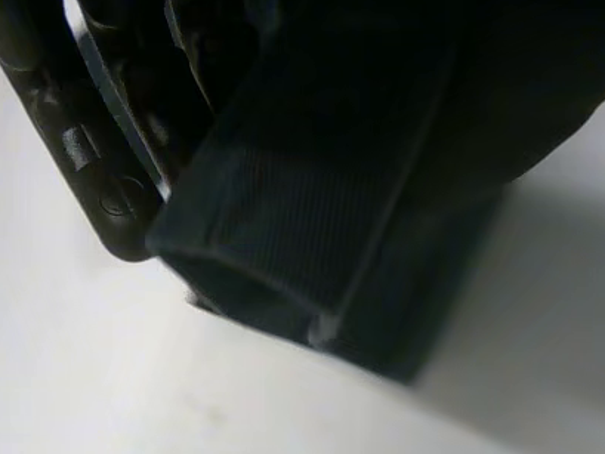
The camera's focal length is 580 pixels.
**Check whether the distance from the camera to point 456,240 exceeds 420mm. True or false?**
false

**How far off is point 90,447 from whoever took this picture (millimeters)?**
About 325mm from the camera.

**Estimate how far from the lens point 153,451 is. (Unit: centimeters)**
Point 153,451 sits about 28.7cm away.

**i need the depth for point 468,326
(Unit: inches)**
Depth: 7.7in.

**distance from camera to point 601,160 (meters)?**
Estimated at 0.183m.

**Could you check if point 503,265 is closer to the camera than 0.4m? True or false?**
true

